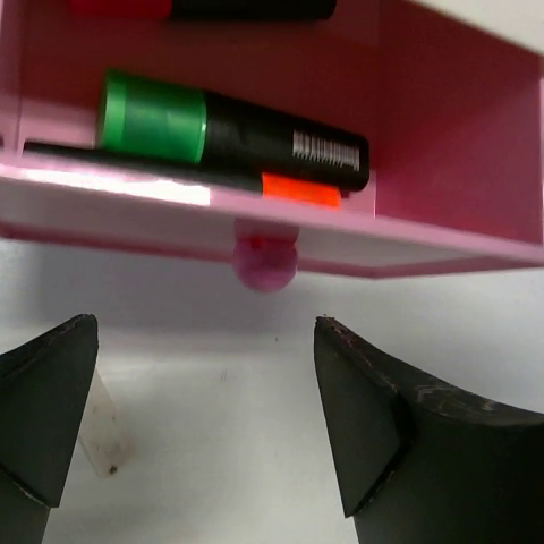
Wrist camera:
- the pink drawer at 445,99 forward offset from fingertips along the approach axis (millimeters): 71
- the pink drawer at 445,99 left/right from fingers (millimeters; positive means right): +88
